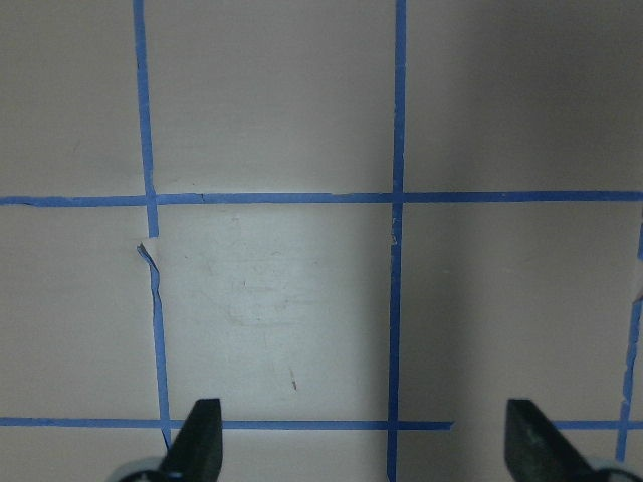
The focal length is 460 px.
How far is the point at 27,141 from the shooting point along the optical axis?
1.460 ft

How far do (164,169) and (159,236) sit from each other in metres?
0.066

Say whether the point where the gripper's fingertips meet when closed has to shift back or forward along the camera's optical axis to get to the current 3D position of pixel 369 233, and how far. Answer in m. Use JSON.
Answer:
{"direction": "forward", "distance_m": 0.294}

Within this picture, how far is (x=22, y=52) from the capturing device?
0.431 meters

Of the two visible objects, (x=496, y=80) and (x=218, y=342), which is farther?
(x=218, y=342)

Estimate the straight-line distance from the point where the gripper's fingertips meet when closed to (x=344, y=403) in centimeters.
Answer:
34.3

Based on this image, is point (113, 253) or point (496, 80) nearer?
point (496, 80)

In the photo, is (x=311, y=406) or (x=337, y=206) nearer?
(x=337, y=206)

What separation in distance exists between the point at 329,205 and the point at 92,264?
24.4 cm

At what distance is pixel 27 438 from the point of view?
1.636 ft

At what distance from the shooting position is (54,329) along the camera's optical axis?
0.477m

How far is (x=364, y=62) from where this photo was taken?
42.7 cm

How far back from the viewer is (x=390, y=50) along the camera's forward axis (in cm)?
42.5

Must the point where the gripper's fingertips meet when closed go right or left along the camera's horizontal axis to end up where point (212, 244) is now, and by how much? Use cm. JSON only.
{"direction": "left", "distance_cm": 12.4}

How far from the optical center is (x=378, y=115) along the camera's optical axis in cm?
43.5

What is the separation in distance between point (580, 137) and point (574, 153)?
0.051ft

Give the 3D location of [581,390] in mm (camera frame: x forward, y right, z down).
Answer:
(479, 264, 155)

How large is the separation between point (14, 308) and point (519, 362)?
0.520 meters

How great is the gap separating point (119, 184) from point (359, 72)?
0.253m

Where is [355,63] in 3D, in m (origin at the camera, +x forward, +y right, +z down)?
(0.428, 0.027, -0.162)

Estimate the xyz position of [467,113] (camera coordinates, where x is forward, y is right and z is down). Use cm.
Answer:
(43.4, 13.2, -11.8)

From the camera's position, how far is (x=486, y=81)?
0.429 meters

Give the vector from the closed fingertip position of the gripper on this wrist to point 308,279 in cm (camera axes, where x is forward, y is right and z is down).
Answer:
(30.3, -2.9, -1.9)

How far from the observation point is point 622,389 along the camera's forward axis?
0.478 meters

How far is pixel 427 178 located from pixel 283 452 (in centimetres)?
32.3
